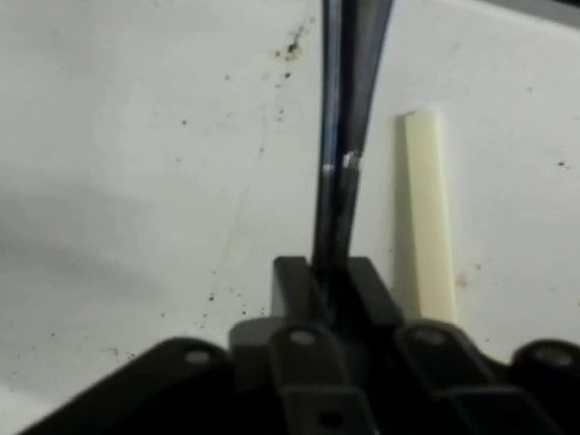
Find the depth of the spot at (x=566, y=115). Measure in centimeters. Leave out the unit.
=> 23.1
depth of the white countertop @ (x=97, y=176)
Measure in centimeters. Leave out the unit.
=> 24.2
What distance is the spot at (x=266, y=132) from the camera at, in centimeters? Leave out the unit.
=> 23.4
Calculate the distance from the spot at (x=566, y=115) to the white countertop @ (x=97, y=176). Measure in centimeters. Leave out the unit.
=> 14.4
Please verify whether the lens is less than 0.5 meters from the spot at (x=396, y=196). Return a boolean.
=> true
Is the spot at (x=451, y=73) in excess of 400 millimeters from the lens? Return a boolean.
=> false
